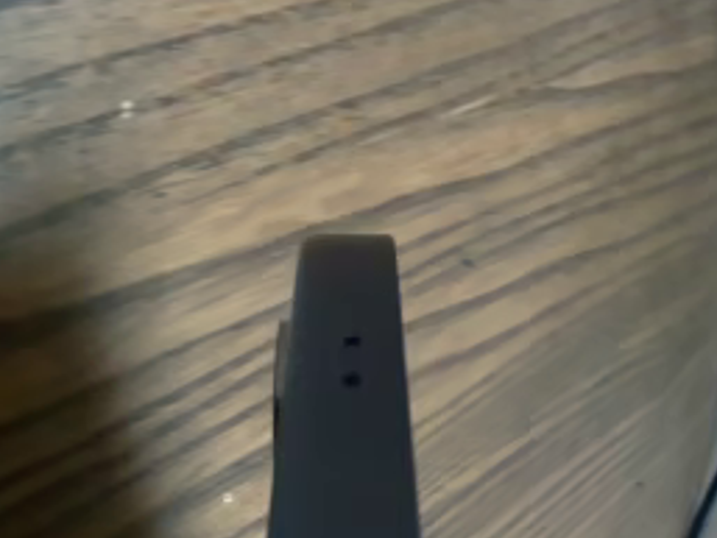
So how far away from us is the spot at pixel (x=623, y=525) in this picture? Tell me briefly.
Looks like 9.4 inches.
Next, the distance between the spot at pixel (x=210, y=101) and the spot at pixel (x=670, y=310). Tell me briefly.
About 6.3 inches, straight-line.
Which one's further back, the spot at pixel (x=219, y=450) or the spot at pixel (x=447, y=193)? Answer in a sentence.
I'd go with the spot at pixel (x=447, y=193).
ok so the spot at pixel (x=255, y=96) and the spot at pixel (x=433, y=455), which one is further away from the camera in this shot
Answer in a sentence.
The farther one is the spot at pixel (x=433, y=455).
